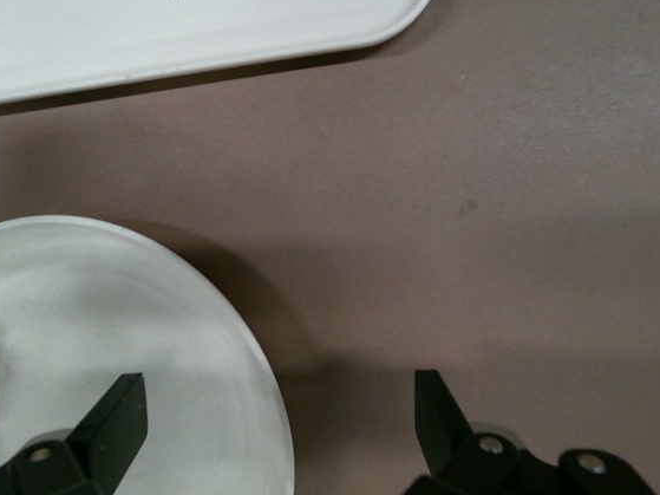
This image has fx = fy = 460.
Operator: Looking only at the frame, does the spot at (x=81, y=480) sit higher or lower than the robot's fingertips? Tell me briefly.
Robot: In the frame, the spot at (x=81, y=480) appears lower than the robot's fingertips.
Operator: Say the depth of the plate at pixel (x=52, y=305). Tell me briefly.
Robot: Around 20.8 centimetres.
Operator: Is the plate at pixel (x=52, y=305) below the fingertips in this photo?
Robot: No.
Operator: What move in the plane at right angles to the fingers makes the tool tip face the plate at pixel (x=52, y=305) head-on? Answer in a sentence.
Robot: Correction is 10.7 centimetres left and 1.2 centimetres up.
